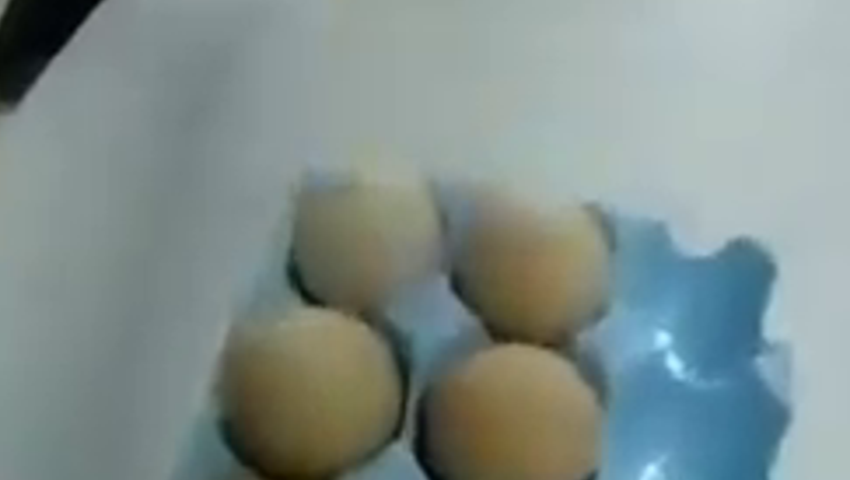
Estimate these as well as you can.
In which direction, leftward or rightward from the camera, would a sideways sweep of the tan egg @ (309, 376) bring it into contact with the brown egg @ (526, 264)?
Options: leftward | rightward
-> rightward
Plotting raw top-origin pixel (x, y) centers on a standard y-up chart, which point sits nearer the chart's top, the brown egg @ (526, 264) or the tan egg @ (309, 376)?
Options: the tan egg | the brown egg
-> the tan egg
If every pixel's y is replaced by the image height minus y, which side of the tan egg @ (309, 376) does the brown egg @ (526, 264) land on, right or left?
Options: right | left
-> right
